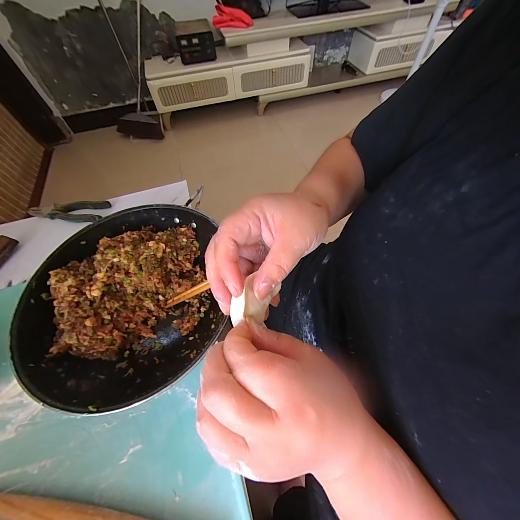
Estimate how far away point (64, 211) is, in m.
0.517
